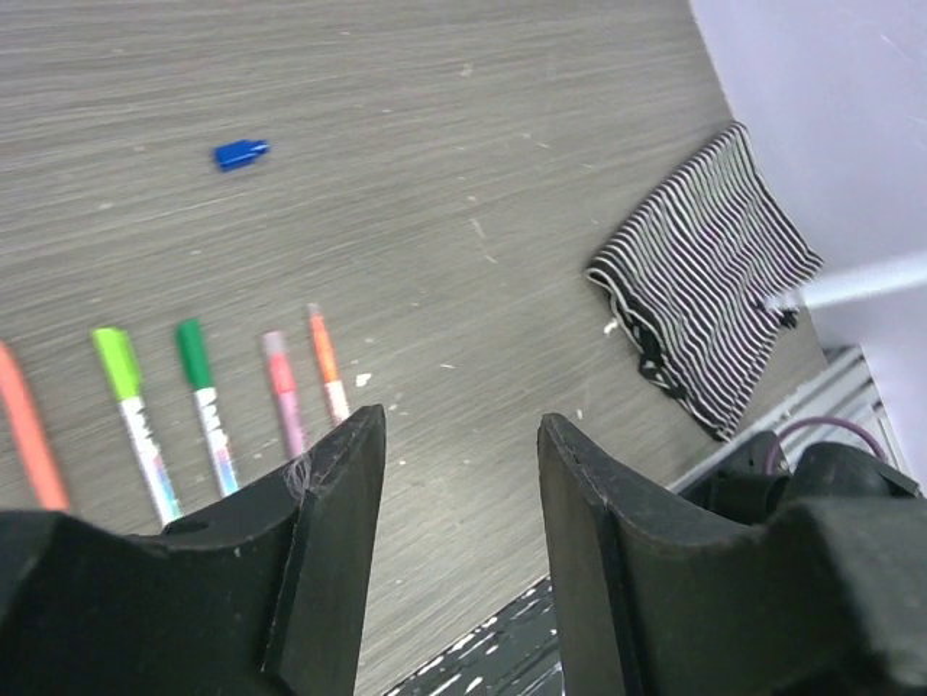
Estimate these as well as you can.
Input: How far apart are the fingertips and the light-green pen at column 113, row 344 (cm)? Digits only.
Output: 25.3
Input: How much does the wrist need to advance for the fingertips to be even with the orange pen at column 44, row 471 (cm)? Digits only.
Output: 5.3
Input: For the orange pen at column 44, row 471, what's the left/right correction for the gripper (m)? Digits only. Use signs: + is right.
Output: -0.216
